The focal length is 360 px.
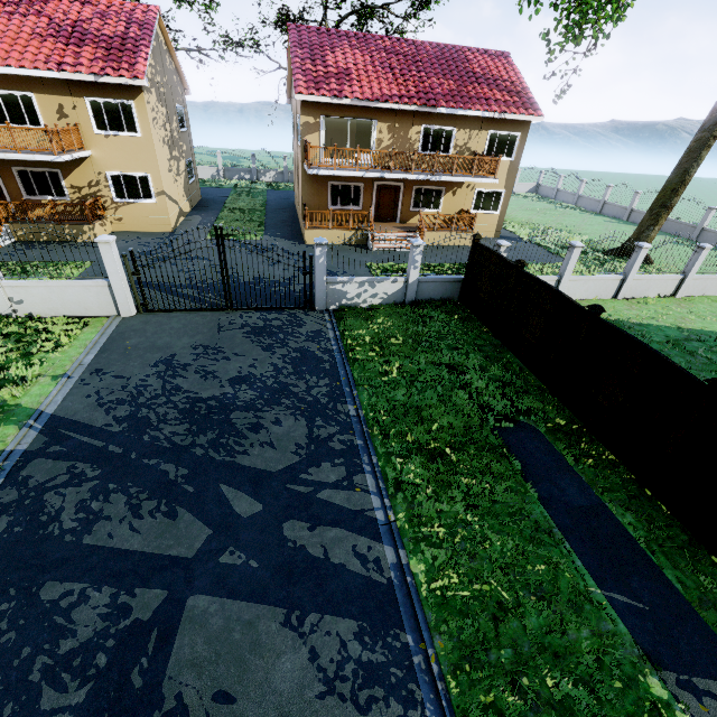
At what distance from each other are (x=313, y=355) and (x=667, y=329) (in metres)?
13.0

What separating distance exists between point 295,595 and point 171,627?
164cm

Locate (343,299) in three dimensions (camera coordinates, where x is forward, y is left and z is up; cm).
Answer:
(1316, 56, 216)

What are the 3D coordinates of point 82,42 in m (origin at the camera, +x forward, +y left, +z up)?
(16.22, 12.49, 14.32)

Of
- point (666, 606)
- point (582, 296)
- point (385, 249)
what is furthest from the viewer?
point (385, 249)

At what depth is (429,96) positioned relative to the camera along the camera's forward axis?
1862cm

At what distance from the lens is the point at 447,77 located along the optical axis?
19734mm

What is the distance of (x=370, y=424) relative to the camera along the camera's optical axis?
27.1 feet

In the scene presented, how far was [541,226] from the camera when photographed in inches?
1037

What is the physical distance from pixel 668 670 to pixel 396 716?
3.65 metres

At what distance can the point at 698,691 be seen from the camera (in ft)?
14.9

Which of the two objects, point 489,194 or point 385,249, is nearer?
point 385,249

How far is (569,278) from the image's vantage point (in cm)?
1457

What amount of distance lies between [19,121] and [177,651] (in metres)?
22.7

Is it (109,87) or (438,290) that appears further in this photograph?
(109,87)

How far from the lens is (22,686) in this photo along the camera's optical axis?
13.9ft

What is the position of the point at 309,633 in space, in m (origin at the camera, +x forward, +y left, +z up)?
(4.88, 0.66, -3.74)

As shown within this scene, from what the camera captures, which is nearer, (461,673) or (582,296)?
(461,673)

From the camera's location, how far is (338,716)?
4.22 meters

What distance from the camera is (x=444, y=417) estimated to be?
8.54m

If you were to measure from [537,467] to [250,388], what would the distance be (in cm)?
684

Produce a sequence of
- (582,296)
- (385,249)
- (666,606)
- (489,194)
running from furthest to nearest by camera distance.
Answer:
(489,194) → (385,249) → (582,296) → (666,606)

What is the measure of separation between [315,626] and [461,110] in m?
22.6
